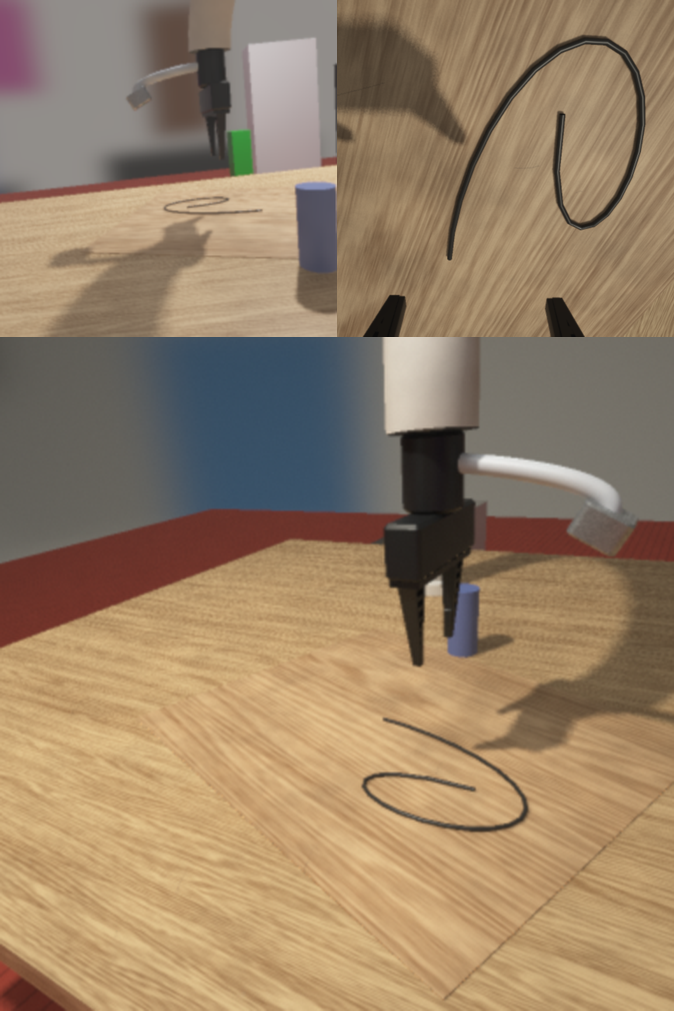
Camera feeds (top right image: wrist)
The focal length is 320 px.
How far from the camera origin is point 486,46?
0.581 feet

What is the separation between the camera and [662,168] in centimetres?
22.1

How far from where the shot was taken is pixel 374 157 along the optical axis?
20.2 centimetres

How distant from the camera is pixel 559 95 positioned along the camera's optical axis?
193 millimetres

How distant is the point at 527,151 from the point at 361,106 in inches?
4.18

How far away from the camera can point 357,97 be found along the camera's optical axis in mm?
184

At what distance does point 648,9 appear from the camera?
175 millimetres

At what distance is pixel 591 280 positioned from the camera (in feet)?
0.868

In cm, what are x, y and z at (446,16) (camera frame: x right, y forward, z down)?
(-3.2, 16.9, -8.2)

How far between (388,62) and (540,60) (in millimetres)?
87

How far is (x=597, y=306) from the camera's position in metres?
0.279

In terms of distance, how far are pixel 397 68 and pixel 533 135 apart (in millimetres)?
91

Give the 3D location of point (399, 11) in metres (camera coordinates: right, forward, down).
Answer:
(-0.056, 0.166, -0.084)

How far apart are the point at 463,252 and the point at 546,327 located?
113 millimetres

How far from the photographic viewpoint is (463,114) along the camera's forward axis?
7.64 inches

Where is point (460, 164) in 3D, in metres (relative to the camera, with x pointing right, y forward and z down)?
(-0.030, 0.209, -0.003)
